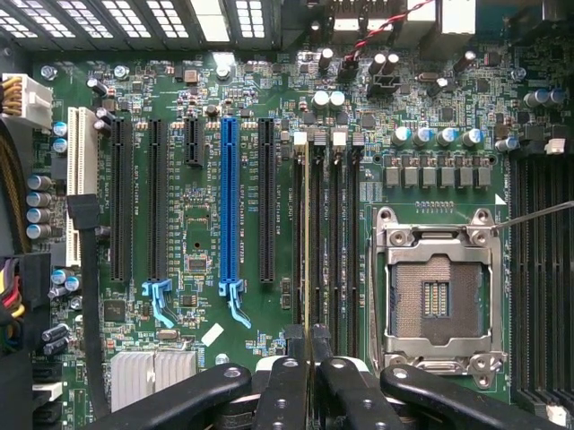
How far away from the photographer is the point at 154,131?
197mm

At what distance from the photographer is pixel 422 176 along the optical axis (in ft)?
0.648

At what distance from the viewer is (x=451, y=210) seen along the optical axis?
20.3 centimetres

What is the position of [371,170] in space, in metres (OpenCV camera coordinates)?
(0.049, -0.028, 0.203)

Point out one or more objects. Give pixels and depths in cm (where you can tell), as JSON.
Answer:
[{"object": "open processor socket", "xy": [437, 296], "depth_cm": 19.9}, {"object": "ram", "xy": [307, 242]}]

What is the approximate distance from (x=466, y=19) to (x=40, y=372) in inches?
11.68

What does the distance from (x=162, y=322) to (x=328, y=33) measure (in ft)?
0.621

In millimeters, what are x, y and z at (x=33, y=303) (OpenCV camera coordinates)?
(-133, 44, 184)

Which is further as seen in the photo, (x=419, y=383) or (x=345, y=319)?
(x=345, y=319)

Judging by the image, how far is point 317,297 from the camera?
0.654 ft

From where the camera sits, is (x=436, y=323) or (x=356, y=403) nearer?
(x=356, y=403)

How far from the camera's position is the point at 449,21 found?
175 millimetres

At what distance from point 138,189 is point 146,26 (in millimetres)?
86

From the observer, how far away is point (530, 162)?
0.659 ft

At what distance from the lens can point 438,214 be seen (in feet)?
0.665

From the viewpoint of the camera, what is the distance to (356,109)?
20.4cm

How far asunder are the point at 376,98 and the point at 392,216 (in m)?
0.069

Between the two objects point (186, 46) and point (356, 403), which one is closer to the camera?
point (356, 403)
